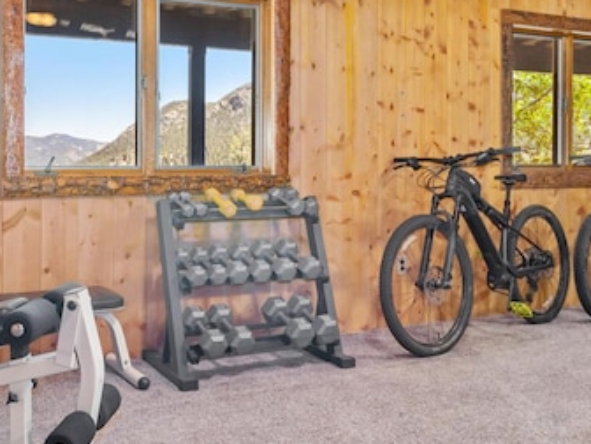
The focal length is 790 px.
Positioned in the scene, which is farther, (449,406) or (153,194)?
(153,194)

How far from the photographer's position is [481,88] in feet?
16.1

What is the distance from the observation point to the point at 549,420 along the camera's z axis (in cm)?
303

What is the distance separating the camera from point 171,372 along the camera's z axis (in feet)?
11.6

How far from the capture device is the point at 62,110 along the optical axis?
157 inches

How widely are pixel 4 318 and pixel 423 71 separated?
320 centimetres

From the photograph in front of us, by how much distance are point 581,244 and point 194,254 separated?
2454 mm

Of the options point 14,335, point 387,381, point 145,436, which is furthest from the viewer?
point 387,381

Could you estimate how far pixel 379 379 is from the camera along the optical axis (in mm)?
3575

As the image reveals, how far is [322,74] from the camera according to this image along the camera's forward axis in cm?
433

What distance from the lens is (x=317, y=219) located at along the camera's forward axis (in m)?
3.93

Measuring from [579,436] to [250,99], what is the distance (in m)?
2.40

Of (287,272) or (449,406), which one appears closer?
(449,406)

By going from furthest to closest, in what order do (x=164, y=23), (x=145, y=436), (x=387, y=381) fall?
(x=164, y=23) > (x=387, y=381) > (x=145, y=436)

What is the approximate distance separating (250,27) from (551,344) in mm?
2354

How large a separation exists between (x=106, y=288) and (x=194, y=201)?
1.91 feet

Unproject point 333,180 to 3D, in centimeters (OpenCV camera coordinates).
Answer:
(21, -23, 440)

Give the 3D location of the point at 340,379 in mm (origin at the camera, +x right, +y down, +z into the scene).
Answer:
(199, 698, 3570)

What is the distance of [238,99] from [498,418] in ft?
7.46

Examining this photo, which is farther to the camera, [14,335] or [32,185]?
[32,185]

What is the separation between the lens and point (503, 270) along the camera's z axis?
15.0 ft

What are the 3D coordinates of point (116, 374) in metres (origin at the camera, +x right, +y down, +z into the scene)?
(-0.82, 0.69, 3.65)

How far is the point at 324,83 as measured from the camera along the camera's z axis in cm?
433
